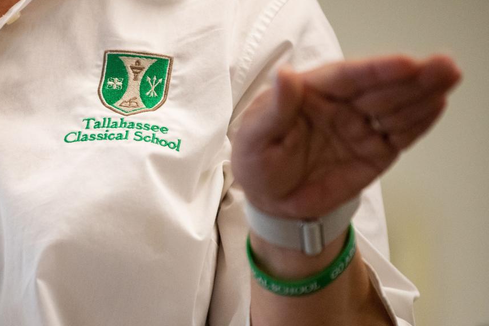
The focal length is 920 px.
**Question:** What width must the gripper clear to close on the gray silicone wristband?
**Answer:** 19 mm.

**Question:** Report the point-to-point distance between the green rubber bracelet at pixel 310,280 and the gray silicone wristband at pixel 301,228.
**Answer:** 50 mm.

